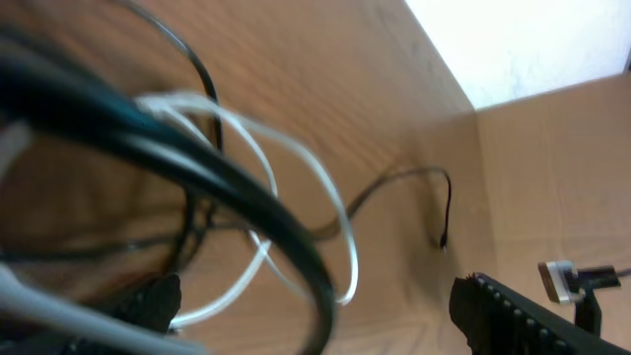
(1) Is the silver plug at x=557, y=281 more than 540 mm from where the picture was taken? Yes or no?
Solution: no
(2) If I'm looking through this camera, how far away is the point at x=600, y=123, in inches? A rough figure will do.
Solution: I'd estimate 32 in.
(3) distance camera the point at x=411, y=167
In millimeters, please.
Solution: The point at x=411, y=167 sits about 466 mm away.
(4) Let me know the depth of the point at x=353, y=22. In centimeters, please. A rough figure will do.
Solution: Looks like 38 cm.
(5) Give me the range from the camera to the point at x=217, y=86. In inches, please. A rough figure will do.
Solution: It's roughly 8 in from the lens.
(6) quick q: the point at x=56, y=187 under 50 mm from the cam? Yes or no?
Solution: no
